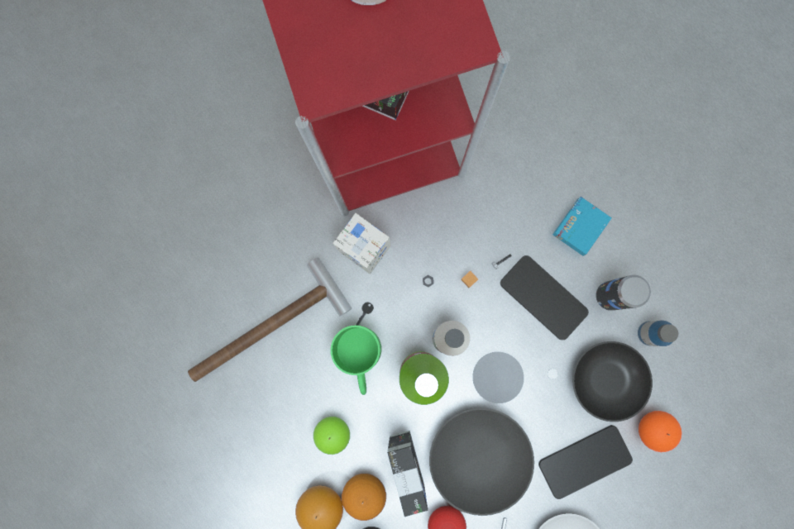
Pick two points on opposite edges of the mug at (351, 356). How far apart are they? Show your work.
Actual size ≈ 8.5 cm
Edges: (331, 348), (375, 365)
Apparent size = √((375 − 331)² + (365 − 348)²) = 47 px
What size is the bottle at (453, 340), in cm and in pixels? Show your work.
Actual size ≈ 5.8 cm
Edges: (438, 325), (464, 351)
Apparent size = √((464 − 438)² + (351 − 325)²) = 37 px
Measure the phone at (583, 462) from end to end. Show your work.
Actual size ≈ 15.2 cm
Edges: (546, 481), (623, 442)
Apparent size = √((623 − 546)² + (481 − 442)²) = 86 px
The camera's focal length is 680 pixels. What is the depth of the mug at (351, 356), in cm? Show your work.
Depth = focal length × actual size ÷ apparent size = 680 × 8.5 ÷ 47 = 123.0 cm
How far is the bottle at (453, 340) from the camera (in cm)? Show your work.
Depth = focal length × actual size ÷ apparent size = 680 × 5.8 ÷ 37 = 106.6 cm
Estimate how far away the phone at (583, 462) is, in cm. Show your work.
Depth = focal length × actual size ÷ apparent size = 680 × 15.2 ÷ 86 = 120.2 cm
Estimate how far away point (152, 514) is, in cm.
118.8
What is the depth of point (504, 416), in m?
1.159
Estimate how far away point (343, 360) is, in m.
1.209
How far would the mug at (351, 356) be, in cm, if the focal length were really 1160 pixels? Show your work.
Depth = focal length × actual size ÷ apparent size = 1160 × 8.5 ÷ 47 = 209.8 cm
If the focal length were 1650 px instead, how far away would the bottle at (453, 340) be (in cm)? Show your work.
Depth = focal length × actual size ÷ apparent size = 1650 × 5.8 ÷ 37 = 258.6 cm
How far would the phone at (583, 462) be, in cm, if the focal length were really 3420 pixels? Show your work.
Depth = focal length × actual size ÷ apparent size = 3420 × 15.2 ÷ 86 = 604.5 cm
